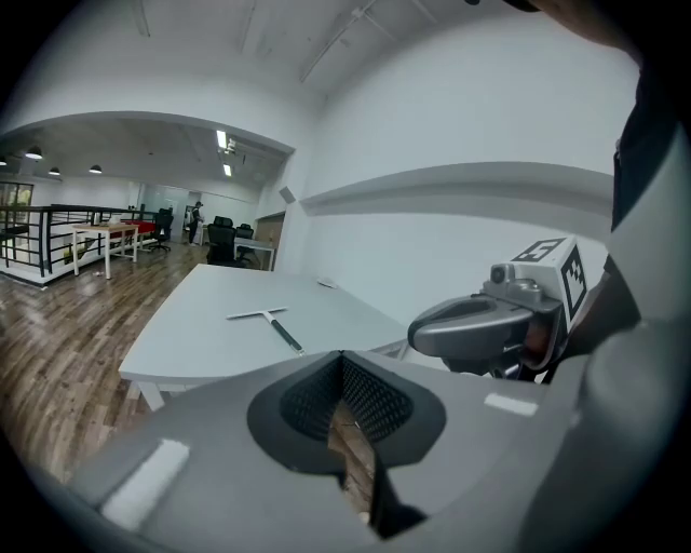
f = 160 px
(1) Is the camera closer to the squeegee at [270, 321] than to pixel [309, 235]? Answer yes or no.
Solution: yes
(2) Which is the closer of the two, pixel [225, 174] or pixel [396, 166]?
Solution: Pixel [225, 174] and pixel [396, 166] differ in depth, and the closer of them is pixel [396, 166].
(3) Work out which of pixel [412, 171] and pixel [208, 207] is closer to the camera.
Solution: In the comparison between pixel [412, 171] and pixel [208, 207], the closer to the camera is pixel [412, 171].
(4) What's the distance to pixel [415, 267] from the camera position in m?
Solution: Along the camera's viewing axis, pixel [415, 267] is 0.764m out.
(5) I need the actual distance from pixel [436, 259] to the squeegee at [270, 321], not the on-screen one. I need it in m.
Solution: Between pixel [436, 259] and the squeegee at [270, 321], the distance is 0.720m.
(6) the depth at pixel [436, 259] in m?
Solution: The distance between the camera and pixel [436, 259] comes out to 0.678m.
